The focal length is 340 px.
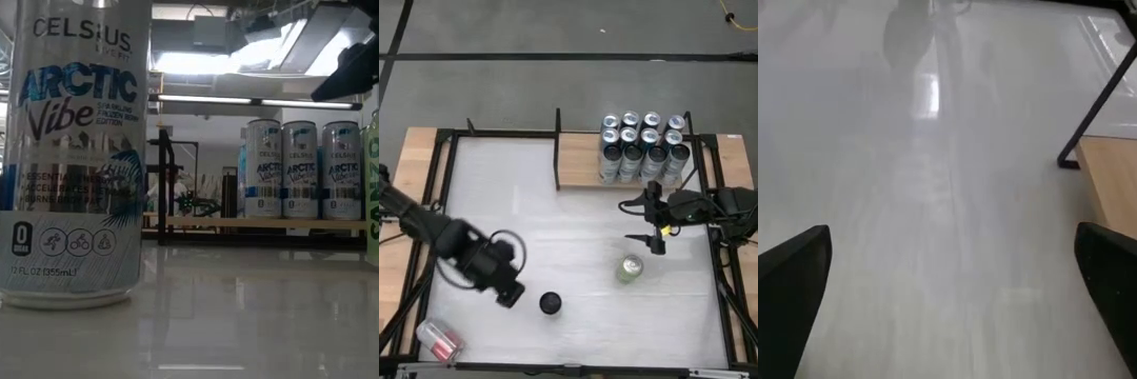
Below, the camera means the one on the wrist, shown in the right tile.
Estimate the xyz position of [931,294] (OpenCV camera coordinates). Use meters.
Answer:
(-0.014, 0.087, 0.284)

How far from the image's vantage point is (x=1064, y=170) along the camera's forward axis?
39.1cm

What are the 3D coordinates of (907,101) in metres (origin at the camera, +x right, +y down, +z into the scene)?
(-0.049, -0.106, 0.411)

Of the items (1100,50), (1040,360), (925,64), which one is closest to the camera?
(1040,360)

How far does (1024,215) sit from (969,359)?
0.148m

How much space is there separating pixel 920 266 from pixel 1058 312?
0.123 meters

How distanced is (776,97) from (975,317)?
12.58 inches

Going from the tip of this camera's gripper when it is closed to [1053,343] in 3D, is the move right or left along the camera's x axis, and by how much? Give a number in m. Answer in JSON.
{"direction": "right", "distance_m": 0.082}

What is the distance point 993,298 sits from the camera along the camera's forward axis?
292mm

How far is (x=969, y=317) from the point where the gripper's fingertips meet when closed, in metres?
0.191

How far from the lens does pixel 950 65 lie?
468 mm

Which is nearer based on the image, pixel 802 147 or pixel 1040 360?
pixel 1040 360

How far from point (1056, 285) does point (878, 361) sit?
165 mm

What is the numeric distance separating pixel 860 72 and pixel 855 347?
32.5cm

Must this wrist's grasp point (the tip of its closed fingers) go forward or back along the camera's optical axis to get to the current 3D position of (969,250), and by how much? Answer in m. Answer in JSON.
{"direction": "forward", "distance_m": 0.204}

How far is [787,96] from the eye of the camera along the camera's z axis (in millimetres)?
383

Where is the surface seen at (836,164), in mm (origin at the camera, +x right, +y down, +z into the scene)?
(-113, -25, 340)

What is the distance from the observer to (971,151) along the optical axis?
0.384 meters

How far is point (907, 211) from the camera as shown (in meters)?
0.325

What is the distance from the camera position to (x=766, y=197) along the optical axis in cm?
30.6

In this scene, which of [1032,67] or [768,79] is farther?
[1032,67]

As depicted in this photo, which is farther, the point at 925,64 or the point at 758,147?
the point at 925,64

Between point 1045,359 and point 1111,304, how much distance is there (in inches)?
8.18

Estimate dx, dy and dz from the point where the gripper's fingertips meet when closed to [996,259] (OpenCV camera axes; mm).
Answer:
(41, 45, 204)

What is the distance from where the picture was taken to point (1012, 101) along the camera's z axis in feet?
1.459

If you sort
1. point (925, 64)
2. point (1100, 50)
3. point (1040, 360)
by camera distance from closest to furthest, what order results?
point (1040, 360)
point (925, 64)
point (1100, 50)

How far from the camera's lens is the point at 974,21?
1.787 feet
